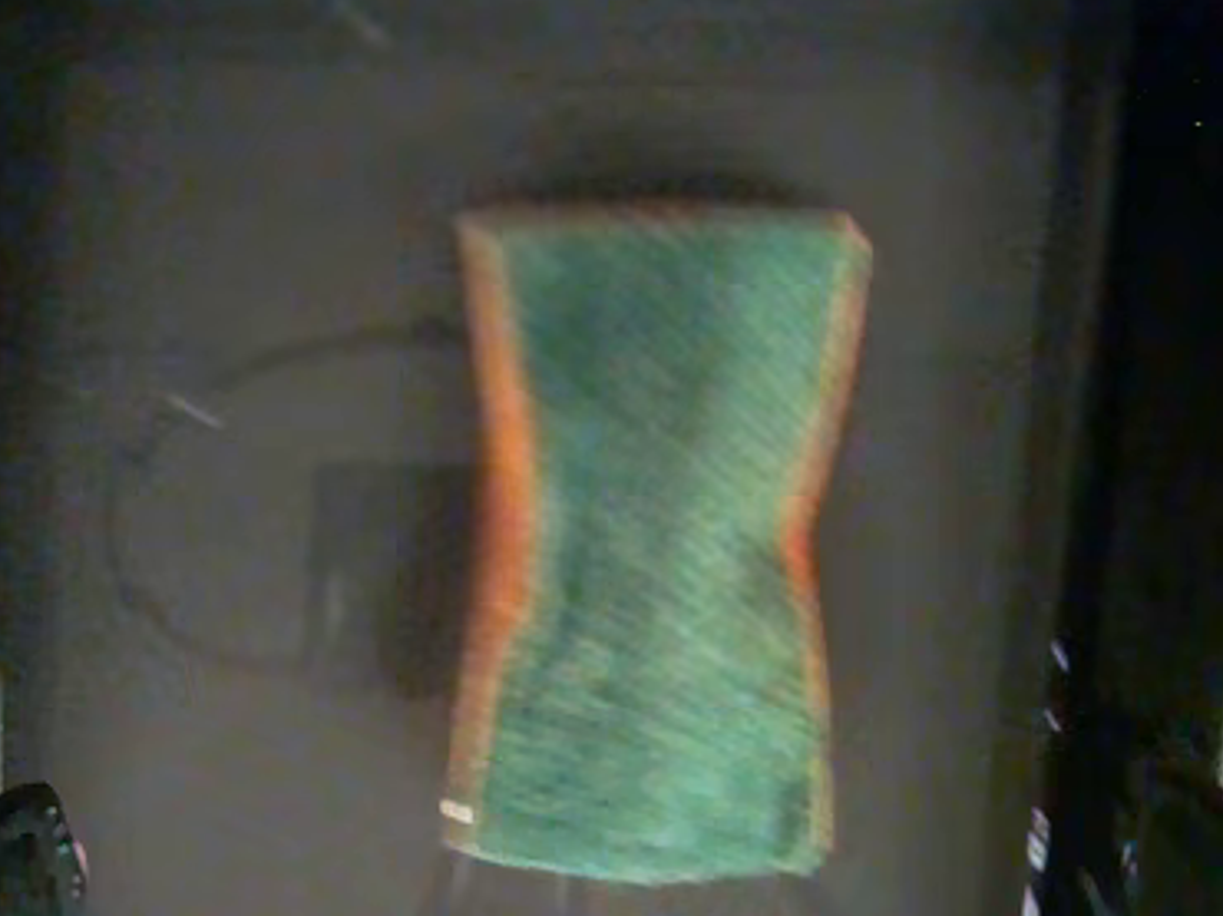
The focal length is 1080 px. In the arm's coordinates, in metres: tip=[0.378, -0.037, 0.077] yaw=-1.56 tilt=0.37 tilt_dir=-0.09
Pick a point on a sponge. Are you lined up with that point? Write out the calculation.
Sponge: at (649, 577)
Where the gripper would land: (590, 661)
Offset right in the image ≈ 0.008 m
Offset up in the image ≈ 0.012 m
Image right, in the arm's axes = (cos(yaw), sin(yaw)) = (cos(-1.56), sin(-1.56)) = (0.011, -1.000)
Image up, in the arm's axes = (-sin(yaw), cos(yaw)) = (1.000, 0.011)
Move = offset right · image right + offset up · image up = 0.008 · (0.011, -1.000) + 0.012 · (1.000, 0.011) = (0.012, -0.008) m
Target = tip + move = (0.378, -0.037) + (0.012, -0.008) = (0.390, -0.045) m
Length of the move = √(0.012² + (-0.008)²) = 0.014 m
Lined up (within 0.02 m)? 0.014 < 0.02, so yes
